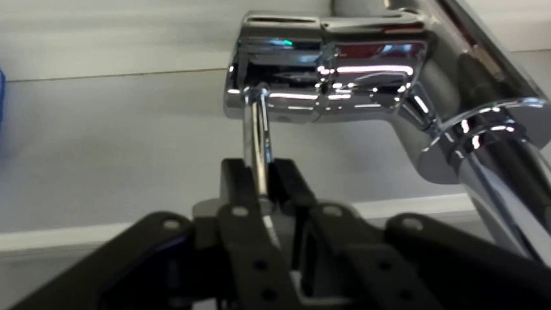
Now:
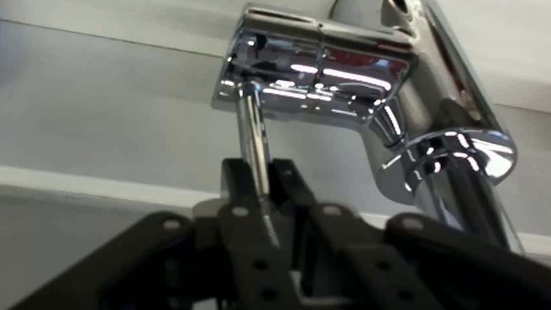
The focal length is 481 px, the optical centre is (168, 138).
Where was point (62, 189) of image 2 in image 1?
[106, 239]
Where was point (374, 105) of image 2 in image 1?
[399, 92]
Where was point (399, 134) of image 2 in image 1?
[429, 116]
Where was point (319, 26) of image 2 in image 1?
[323, 26]
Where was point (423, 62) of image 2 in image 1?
[440, 39]
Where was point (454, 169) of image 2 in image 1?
[496, 143]
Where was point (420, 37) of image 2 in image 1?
[429, 13]
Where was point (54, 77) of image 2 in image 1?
[73, 128]
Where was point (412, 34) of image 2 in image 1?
[420, 12]
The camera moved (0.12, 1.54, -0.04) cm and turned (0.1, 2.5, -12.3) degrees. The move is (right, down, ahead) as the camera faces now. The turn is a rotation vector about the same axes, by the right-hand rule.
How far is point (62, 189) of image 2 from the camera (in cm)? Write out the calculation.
In image 1: (106, 239)
Lens distortion: small
Without the rotation = (106, 239) rotated by (-0.1, -2.5, 12.3) degrees = (64, 223)
Parallax in y = 223 - 189 = 34 px
Pixels from centre = 223 - 138 = 85 px
Depth = (focal length · move down - pixels from centre · move ahead) / parallax = (481 · 1.54 - 85 · (-0.04)) / 34 = (740.74 - (-3.4)) / 34 = 744.14 / 34 = 21.9 cm
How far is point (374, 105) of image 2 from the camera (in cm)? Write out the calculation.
In image 1: (399, 92)
Lens distortion: small
Without the rotation = (399, 92) rotated by (-0.1, -2.5, 12.3) degrees = (378, 141)
Parallax in y = 141 - 105 = 36 px
Pixels from centre = 141 - 138 = 3 px
Depth = (focal length · move down - pixels from centre · move ahead) / parallax = (481 · 1.54 - 3 · (-0.04)) / 36 = (740.74 - (-0.12)) / 36 = 740.86 / 36 = 20.6 cm
